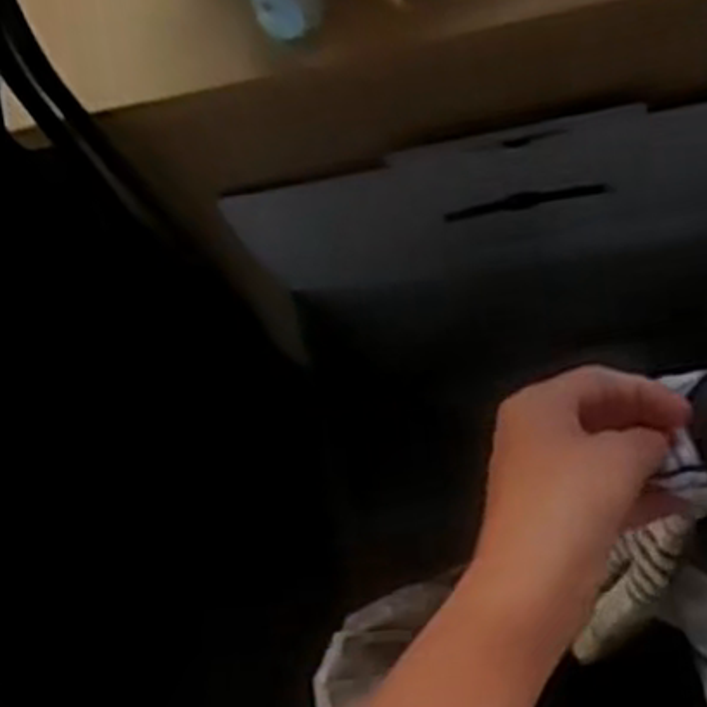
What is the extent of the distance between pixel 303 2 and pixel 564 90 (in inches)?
7.20

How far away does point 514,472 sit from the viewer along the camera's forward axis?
0.390m

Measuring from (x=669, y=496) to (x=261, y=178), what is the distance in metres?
0.398

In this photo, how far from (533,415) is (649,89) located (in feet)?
1.153

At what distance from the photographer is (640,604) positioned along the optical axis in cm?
46.1

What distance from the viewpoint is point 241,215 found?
955 mm

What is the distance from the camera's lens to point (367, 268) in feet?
3.221

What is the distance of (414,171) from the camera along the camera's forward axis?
3.094 feet

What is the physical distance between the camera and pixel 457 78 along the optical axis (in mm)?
694

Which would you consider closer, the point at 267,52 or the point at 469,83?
the point at 267,52

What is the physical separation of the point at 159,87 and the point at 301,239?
37.5 centimetres

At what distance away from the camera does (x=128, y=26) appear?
0.608 meters

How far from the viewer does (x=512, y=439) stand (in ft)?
1.333

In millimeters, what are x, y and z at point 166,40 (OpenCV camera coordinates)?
(-88, -148, 601)

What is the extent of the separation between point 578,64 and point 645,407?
31.5 cm

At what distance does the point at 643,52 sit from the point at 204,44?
246mm

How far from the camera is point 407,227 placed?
0.966 metres

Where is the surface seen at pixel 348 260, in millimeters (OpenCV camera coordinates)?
(-3, -74, 978)

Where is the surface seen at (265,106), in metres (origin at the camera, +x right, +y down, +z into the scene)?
(-0.047, -0.136, 0.689)
